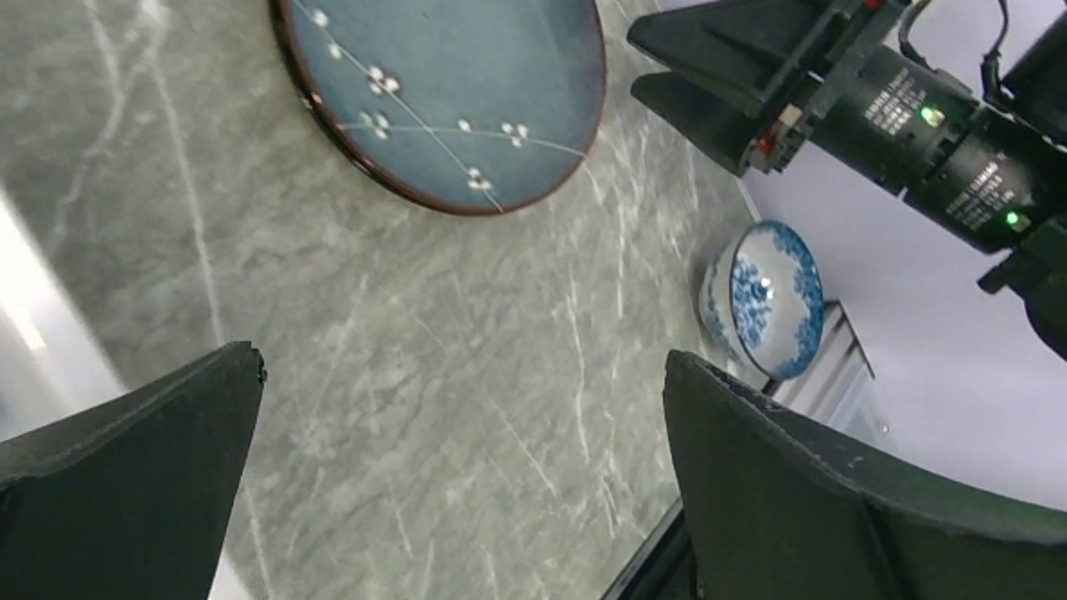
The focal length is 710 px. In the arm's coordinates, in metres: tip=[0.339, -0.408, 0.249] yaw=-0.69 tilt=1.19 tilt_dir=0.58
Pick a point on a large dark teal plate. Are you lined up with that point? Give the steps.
Large dark teal plate: pixel (439, 22)
Going straight down, the gripper lands at: (195, 394)
Error right in the picture: about 0.104 m
Error up in the picture: about 0.213 m
Picture right, in the arm's axes = (cos(yaw), sin(yaw)) = (cos(-0.69), sin(-0.69)) = (0.771, -0.637)
Picture up, in the arm's axes = (-sin(yaw), cos(yaw)) = (0.637, 0.771)
Move = error right * picture right + error up * picture up = 0.104 * (0.771, -0.637) + 0.213 * (0.637, 0.771) = (0.216, 0.098) m
Target = tip + move = (0.339, -0.408) + (0.216, 0.098) = (0.555, -0.310) m
Distance to move = sqrt(0.216^2 + 0.098^2) = 0.237 m
Lined up (within 0.02 m)? 0.237 >= 0.02, so no
